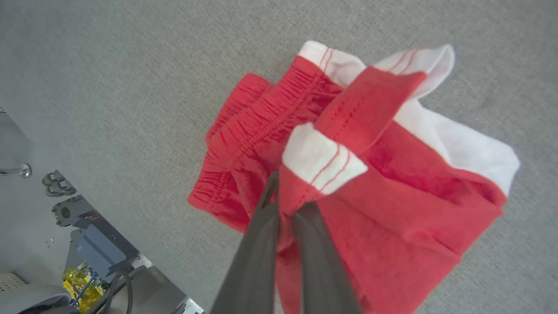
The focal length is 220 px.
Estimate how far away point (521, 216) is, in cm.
13.3
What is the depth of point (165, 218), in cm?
17.8
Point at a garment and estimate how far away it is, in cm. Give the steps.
Location: (406, 177)
Endpoints: (281, 79), (448, 272)
Size in pixels = √((448 − 281)² + (272 − 79)²) = 255 px
True size ≈ 13.9 cm
Depth = focal length × true size / size in pixels = 220 × 13.9 / 255 = 12.0 cm
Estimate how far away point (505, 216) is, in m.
0.13
